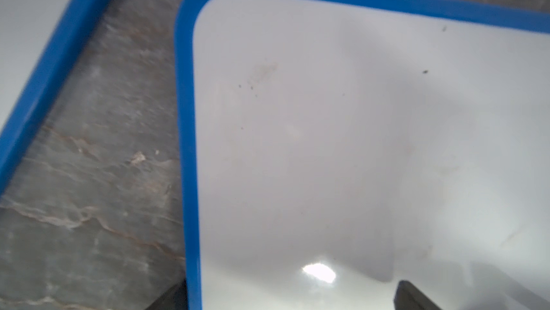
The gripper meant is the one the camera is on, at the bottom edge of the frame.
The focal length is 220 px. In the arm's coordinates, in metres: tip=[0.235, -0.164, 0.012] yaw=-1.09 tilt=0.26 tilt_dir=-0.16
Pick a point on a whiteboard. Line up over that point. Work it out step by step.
Whiteboard: at (387, 138)
Where the gripper would land: (284, 287)
Gap right in the picture: about 0.041 m
Gap up in the picture: about 0.062 m
Picture right, in the arm's axes = (cos(yaw), sin(yaw)) = (cos(-1.09), sin(-1.09)) = (0.462, -0.887)
Picture up, in the arm's axes = (-sin(yaw), cos(yaw)) = (0.887, 0.462)
Move = gap right * picture right + gap up * picture up = 0.041 * (0.462, -0.887) + 0.062 * (0.887, 0.462) = (0.074, -0.008) m
Goal = tip + move = (0.235, -0.164) + (0.074, -0.008) = (0.309, -0.172) m
Length of the move = sqrt(0.074^2 + (-0.008)^2) = 0.074 m
Lined up to begin with (within 0.02 m)? 0.074 >= 0.02, so no
